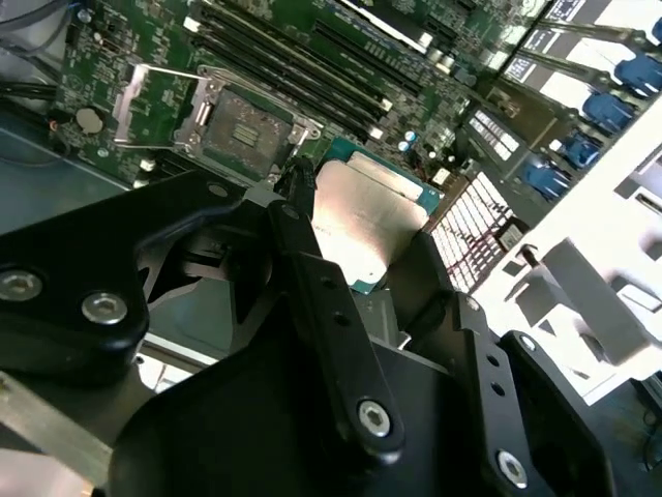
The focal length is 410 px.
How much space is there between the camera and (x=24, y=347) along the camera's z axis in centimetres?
5.7

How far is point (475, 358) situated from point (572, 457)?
0.094 ft

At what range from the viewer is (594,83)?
0.201 metres

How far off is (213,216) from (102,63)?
0.918 feet

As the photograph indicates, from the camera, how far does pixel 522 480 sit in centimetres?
6.7

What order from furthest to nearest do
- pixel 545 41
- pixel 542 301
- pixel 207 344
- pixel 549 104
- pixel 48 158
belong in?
1. pixel 542 301
2. pixel 48 158
3. pixel 545 41
4. pixel 207 344
5. pixel 549 104

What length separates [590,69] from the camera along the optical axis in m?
0.204

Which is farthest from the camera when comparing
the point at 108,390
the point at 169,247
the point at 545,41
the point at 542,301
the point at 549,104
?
the point at 542,301

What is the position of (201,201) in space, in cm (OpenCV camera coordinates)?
(-3.2, -1.1, 10.1)

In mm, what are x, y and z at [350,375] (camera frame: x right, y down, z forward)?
(3, 22, 69)

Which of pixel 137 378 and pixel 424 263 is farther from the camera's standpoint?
pixel 424 263

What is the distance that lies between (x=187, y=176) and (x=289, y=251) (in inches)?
1.40

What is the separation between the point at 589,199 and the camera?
0.615 ft

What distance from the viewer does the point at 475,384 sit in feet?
0.279

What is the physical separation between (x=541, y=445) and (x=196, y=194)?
4.04 inches

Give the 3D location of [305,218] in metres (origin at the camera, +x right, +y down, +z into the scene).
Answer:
(-0.007, -0.007, 0.115)

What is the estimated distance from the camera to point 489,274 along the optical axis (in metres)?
0.213

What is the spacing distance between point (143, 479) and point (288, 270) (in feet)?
0.162

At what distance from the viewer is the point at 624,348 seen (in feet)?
0.920

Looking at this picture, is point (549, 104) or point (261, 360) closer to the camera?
point (261, 360)

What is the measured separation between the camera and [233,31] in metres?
0.286

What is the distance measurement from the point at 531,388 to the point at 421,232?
2.70 inches

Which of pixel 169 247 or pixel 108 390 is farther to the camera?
pixel 169 247
